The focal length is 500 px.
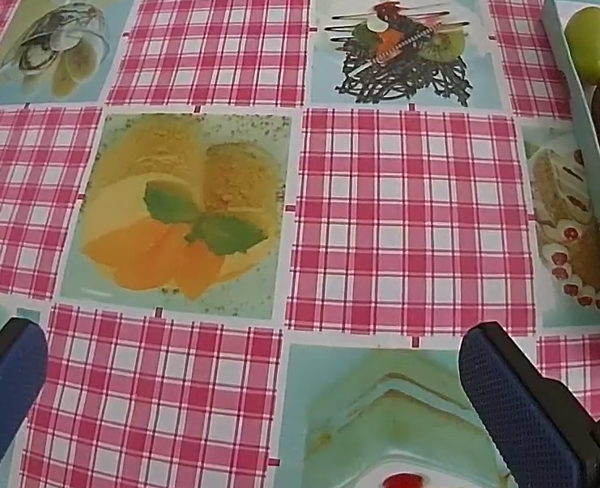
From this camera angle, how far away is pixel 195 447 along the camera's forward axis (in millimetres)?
210

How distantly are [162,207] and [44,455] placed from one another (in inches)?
5.71

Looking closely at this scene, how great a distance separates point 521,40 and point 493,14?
0.027 metres

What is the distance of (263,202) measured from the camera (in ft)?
0.831

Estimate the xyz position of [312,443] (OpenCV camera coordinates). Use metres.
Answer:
(0.007, 0.089, 0.209)

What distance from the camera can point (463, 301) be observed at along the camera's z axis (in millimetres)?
229

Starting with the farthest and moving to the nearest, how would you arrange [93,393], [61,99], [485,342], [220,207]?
[61,99], [220,207], [93,393], [485,342]

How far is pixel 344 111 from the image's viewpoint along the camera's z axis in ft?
0.883

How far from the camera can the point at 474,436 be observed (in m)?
0.206

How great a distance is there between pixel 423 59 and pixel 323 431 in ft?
0.704

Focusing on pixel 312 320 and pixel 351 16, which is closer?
pixel 312 320

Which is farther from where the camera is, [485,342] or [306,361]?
[306,361]

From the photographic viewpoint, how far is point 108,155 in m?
0.268

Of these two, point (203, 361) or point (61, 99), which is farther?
point (61, 99)

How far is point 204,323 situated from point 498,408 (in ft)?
0.536

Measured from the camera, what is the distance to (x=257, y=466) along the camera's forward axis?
206 mm

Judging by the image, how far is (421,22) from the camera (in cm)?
29.1

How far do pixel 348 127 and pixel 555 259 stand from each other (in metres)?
0.133

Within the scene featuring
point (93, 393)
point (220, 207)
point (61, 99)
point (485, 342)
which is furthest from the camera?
point (61, 99)

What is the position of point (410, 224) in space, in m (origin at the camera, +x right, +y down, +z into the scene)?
(0.055, -0.009, 0.244)

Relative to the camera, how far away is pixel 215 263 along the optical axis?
242 mm

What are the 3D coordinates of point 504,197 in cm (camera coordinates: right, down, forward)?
(10.8, -2.2, 24.6)

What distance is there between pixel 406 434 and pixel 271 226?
0.120 m
